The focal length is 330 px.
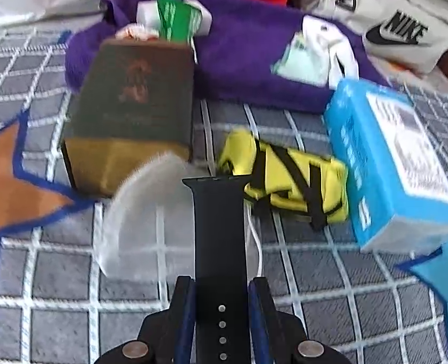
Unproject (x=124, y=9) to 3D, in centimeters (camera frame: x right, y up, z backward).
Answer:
(-11.7, 20.8, -34.3)

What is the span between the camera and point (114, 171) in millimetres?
199

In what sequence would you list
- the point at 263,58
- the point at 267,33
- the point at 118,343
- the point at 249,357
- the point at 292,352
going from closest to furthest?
the point at 292,352
the point at 249,357
the point at 118,343
the point at 263,58
the point at 267,33

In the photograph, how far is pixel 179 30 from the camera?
1.072ft

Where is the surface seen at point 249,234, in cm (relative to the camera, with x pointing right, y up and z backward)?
(1.8, -3.7, -23.1)

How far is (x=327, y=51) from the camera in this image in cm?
32.7

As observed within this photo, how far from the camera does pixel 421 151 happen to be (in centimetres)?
24.9

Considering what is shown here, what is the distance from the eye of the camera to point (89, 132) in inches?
6.96

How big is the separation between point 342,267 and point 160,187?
144 millimetres

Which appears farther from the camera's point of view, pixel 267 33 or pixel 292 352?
pixel 267 33

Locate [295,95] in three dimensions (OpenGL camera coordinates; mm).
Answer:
(70, 85, -308)

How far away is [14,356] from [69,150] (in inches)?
5.07

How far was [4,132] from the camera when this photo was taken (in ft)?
0.770

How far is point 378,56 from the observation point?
492 mm

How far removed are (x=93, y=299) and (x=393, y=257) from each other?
23.2cm

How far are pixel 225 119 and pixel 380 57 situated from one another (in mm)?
374

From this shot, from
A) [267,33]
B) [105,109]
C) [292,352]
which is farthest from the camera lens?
[267,33]

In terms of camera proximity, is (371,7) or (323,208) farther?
(371,7)

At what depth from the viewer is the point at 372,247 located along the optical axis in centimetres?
23.7

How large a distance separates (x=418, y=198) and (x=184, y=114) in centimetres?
17.6

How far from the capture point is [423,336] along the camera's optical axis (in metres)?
0.205

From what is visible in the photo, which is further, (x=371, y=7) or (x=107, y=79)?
(x=371, y=7)

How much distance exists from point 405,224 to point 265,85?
0.174 meters
